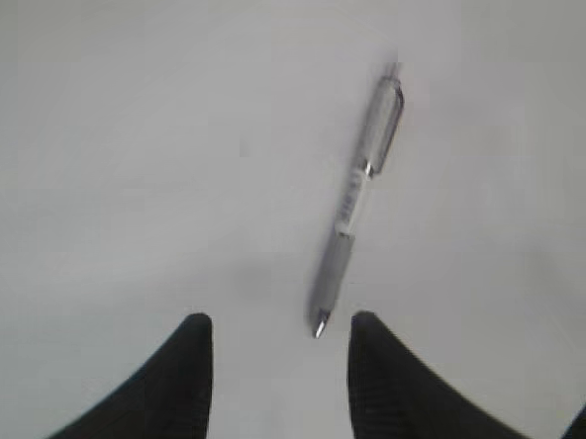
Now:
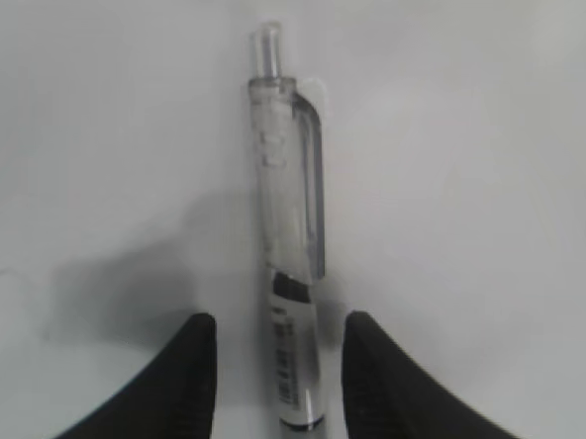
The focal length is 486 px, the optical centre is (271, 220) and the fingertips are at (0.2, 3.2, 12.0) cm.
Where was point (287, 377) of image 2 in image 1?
[347, 209]
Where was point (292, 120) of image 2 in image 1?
[393, 96]
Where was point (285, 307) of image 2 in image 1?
[361, 174]
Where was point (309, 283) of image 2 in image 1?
[374, 169]
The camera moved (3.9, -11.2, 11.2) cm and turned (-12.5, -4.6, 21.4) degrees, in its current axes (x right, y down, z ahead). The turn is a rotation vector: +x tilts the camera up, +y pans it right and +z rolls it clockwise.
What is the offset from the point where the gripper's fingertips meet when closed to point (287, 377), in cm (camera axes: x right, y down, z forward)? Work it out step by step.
Match in image 1: (347, 209)
Lens distortion: small
With the camera's turn undone = (347, 209) rotated by (12.5, 4.6, -21.4) degrees = (360, 66)
Disparity in y = 66 - 377 = -311 px
Pixels from centre = 66 - 220 = -154 px
Depth = (focal length × move down - pixels from centre × move ahead) / disparity = (486 × (-11.2) - (-154) × 11.2) / (-311) = (-5443.2 - (-1724.8)) / (-311) = -3718.4 / (-311) = 12.0 cm
Right of the camera = (x - centre x) × depth / focal length = (287 - 271) × 12.0 / 486 = 0.4 cm
Down from the camera = (y - centre y) × depth / focal length = (377 - 220) × 12.0 / 486 = 3.9 cm
From the fingertips = (right, down, depth) - fingertips = (0.4, 3.9, 12.0) - (0.2, 3.2, 12.0) = (0.2, 0.7, 0.0) cm
If I closed now, would that point be between the fingertips? yes
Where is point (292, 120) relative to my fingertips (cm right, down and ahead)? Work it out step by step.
Match in image 1: (393, 96)
Lens distortion: small
With the camera's turn undone = (393, 96) rotated by (12.5, 4.6, -21.4) degrees = (367, -77)
Disparity in y = -77 - 120 = -197 px
Pixels from centre = -77 - 220 = -297 px
Depth = (focal length × move down - pixels from centre × move ahead) / disparity = (486 × (-11.2) - (-297) × 11.2) / (-197) = (-5443.2 - (-3326.4)) / (-197) = -2116.8 / (-197) = 10.7 cm
Right of the camera = (x - centre x) × depth / focal length = (292 - 271) × 10.7 / 486 = 0.5 cm
Down from the camera = (y - centre y) × depth / focal length = (120 - 220) × 10.7 / 486 = -2.2 cm
From the fingertips = (right, down, depth) - fingertips = (0.5, -2.2, 10.7) - (0.2, 3.2, 12.0) = (0.3, -5.4, -1.3) cm
If I closed now, would that point be between the fingertips? no
